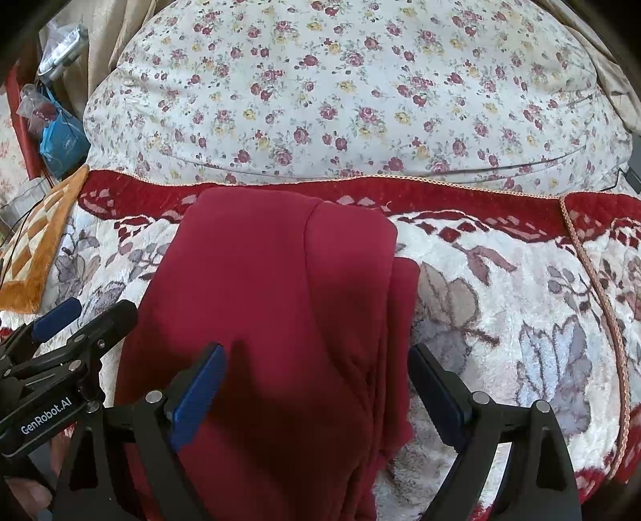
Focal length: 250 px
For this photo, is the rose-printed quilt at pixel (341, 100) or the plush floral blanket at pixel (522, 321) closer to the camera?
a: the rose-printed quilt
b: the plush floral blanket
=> b
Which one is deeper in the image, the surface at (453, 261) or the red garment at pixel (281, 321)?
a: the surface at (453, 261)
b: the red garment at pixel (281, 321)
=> a
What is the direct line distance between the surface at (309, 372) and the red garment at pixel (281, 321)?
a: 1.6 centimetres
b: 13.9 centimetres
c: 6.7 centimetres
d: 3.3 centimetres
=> d
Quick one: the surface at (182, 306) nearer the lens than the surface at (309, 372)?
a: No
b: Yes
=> a
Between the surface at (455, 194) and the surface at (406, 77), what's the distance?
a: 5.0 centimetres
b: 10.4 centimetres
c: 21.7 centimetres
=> c
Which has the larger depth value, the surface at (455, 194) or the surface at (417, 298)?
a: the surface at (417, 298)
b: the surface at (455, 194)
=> b
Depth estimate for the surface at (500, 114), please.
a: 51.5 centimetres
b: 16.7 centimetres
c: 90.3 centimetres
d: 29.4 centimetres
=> d
